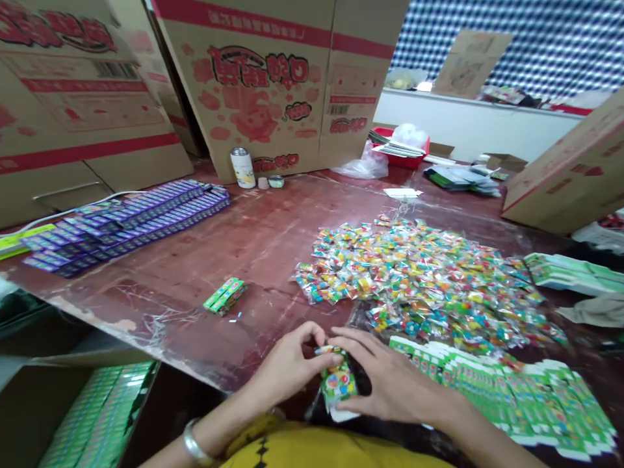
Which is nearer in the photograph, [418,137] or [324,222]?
[324,222]

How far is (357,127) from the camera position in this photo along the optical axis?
0.933 m

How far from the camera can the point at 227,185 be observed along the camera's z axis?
889 millimetres

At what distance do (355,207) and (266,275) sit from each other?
492 mm

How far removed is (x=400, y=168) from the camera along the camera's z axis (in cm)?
114.5

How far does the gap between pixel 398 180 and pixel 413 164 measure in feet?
0.892

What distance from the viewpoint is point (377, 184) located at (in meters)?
0.988

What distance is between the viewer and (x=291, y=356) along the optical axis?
27.7 cm

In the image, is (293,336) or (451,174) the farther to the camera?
(451,174)

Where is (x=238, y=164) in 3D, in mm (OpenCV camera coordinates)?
(-261, -336, 768)

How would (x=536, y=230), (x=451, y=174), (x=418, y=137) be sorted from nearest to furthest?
1. (x=536, y=230)
2. (x=451, y=174)
3. (x=418, y=137)

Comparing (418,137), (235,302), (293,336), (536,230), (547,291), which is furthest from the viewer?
(418,137)

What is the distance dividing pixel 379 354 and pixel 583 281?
0.670m

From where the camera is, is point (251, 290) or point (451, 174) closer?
point (251, 290)

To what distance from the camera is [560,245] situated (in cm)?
66.0

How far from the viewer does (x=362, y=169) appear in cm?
98.9

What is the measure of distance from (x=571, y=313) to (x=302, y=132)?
1.154m

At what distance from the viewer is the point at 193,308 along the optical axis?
46.2 centimetres

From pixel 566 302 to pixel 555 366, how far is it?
258mm

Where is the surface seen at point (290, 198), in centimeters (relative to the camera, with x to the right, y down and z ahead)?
(-8.2, -18.8, 82.8)

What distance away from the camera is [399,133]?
4.076 ft

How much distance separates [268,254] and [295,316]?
229 millimetres

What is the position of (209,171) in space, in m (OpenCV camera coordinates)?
(-0.496, -0.413, 1.061)
